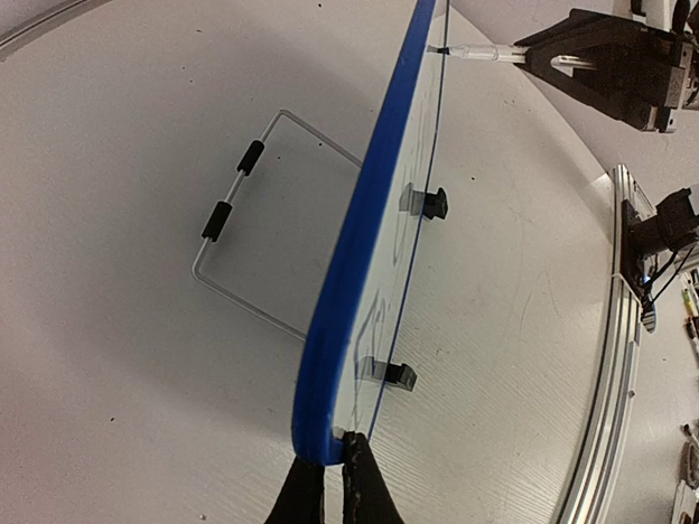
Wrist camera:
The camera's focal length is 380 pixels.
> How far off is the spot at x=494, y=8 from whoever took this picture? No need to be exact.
Around 54 cm
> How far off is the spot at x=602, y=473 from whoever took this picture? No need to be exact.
Around 35 cm
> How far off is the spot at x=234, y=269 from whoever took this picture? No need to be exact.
Around 25 cm
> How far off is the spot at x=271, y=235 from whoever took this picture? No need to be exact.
Around 27 cm
